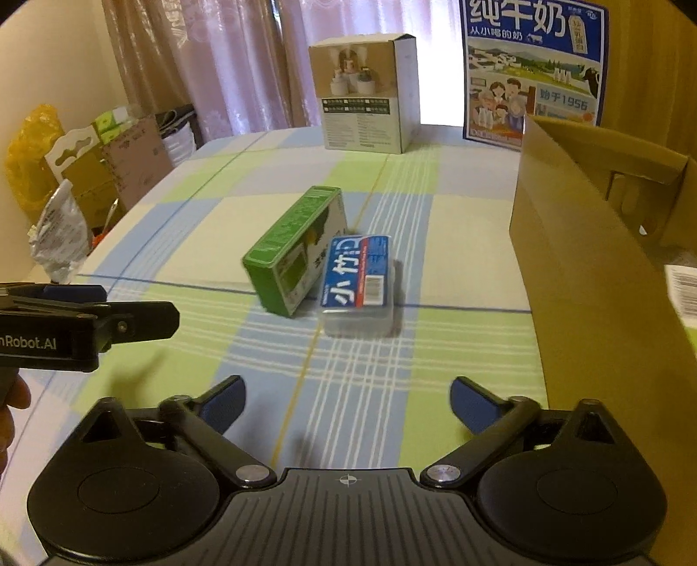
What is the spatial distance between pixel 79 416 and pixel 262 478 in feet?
0.954

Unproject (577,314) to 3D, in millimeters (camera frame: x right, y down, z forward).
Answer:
(127, 7, 147)

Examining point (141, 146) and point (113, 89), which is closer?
point (141, 146)

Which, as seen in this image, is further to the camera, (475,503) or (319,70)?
(319,70)

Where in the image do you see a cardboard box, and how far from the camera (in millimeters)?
(588,270), 134 millimeters

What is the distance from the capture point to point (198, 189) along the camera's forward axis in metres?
0.476

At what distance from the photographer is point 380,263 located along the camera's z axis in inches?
9.91

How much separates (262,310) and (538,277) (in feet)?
0.754

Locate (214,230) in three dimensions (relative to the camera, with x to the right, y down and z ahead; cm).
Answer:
(-16.5, -8.8, 38.0)

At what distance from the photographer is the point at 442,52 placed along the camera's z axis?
0.987m

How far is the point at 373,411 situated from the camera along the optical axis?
0.204 m

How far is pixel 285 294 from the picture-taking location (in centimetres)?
25.1

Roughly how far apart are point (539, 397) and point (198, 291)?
0.317 m

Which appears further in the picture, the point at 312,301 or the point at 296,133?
the point at 296,133

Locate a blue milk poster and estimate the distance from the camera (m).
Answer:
[534, 70], 0.327 m

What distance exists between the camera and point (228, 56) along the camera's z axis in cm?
110.7

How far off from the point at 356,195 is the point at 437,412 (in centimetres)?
27.9

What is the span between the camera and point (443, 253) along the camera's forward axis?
0.298 m

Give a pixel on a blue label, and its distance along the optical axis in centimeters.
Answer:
(360,283), 24.1 centimeters

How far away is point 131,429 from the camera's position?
6.2 cm

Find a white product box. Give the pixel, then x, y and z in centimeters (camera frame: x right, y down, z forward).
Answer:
(368, 94), at (3.2, -29.8, 40.1)

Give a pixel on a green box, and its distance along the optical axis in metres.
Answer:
[296,250], 0.252 metres
